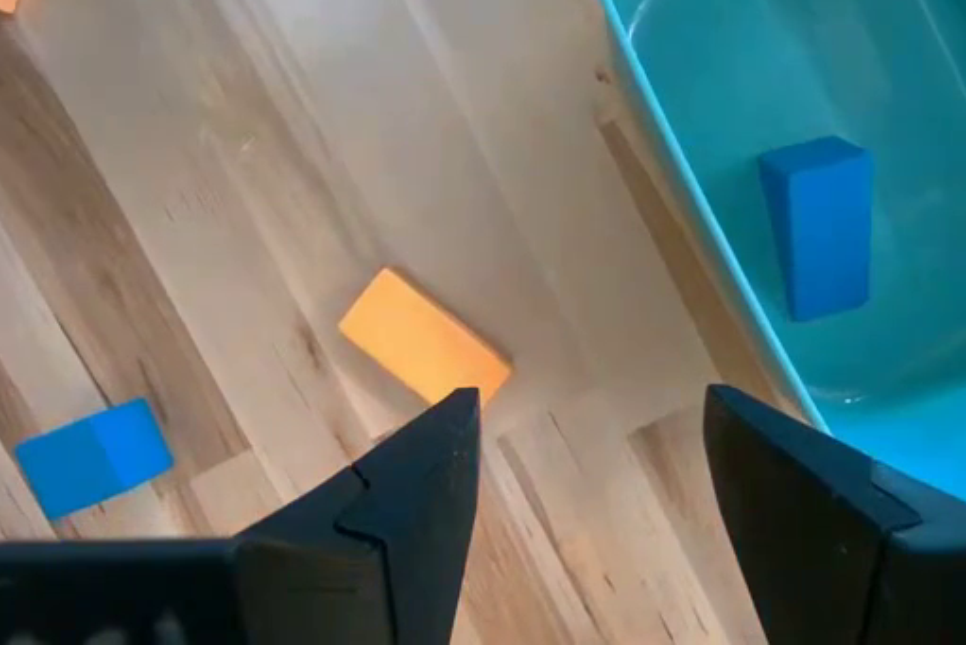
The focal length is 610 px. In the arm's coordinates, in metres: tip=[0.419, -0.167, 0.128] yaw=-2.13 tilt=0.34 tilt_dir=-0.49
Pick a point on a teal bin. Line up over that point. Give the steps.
Teal bin: pixel (927, 116)
Spot straight below the gripper: (573, 345)
Error right in the image ~ 0.135 m
Error up in the image ~ 0.090 m
Image right, in the arm's axes = (cos(yaw), sin(yaw)) = (cos(-2.13), sin(-2.13)) = (-0.531, -0.848)
Image up, in the arm's axes = (-sin(yaw), cos(yaw)) = (0.848, -0.531)
Move = error right * image right + error up * image up = 0.135 * (-0.531, -0.848) + 0.090 * (0.848, -0.531) = (0.005, -0.162) m
Target = tip + move = (0.419, -0.167) + (0.005, -0.162) = (0.424, -0.329) m
Distance to move = sqrt(0.005**2 + (-0.162)**2) = 0.162 m
Lined up to begin with (within 0.02 m)? 0.162 >= 0.02, so no
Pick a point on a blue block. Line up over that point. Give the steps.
Blue block: pixel (97, 454)
Spot straight below the gripper: (573, 345)
Error right in the image ~ -0.168 m
Error up in the image ~ -0.037 m
Image right, in the arm's axes = (cos(yaw), sin(yaw)) = (cos(-2.13), sin(-2.13)) = (-0.531, -0.848)
Image up, in the arm's axes = (-sin(yaw), cos(yaw)) = (0.848, -0.531)
Move = error right * image right + error up * image up = -0.168 * (-0.531, -0.848) + (-0.037) * (0.848, -0.531) = (0.058, 0.162) m
Target = tip + move = (0.419, -0.167) + (0.058, 0.162) = (0.477, -0.005) m
Distance to move = sqrt(0.058**2 + 0.162**2) = 0.172 m
Lined up to begin with (within 0.02 m)? 0.172 >= 0.02, so no
